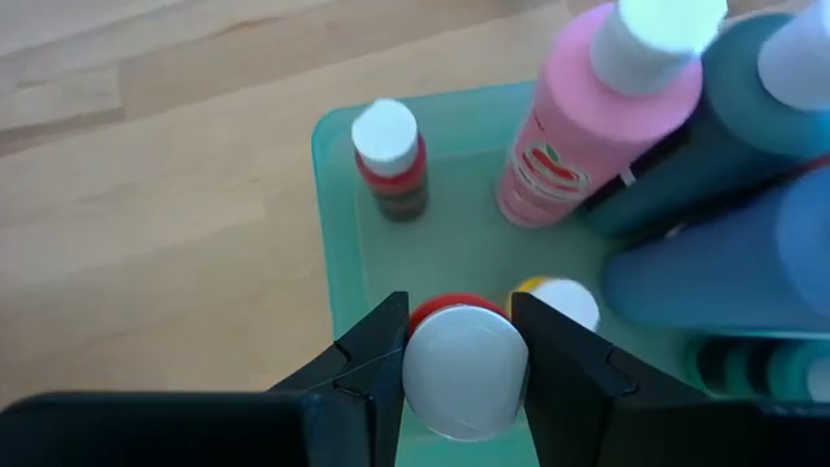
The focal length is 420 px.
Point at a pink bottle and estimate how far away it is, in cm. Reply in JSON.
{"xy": [620, 77], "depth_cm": 12.0}
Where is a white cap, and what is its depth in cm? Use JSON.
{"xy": [464, 356], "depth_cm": 8.4}
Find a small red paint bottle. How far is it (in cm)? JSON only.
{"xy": [391, 148], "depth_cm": 17.0}
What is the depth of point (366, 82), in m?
0.288
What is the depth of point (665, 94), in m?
0.126
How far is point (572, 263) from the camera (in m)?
0.260
